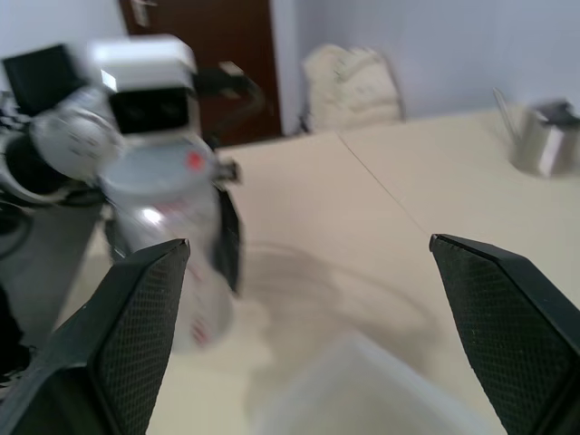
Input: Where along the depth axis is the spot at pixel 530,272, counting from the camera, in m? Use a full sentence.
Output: The distance from the camera to the spot at pixel 530,272 is 0.070 m.
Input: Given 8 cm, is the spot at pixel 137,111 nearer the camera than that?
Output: no
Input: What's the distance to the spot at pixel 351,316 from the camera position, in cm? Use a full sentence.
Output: The spot at pixel 351,316 appears at a camera distance of 31.1 cm.
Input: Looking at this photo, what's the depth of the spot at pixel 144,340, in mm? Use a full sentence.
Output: The spot at pixel 144,340 sits 70 mm from the camera.
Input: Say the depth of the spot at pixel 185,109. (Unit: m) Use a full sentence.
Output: Relative to the camera, the spot at pixel 185,109 sits at a depth of 0.183 m.
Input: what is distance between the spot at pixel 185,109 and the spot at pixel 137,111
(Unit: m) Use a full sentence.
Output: The Euclidean distance from the spot at pixel 185,109 to the spot at pixel 137,111 measures 0.023 m.
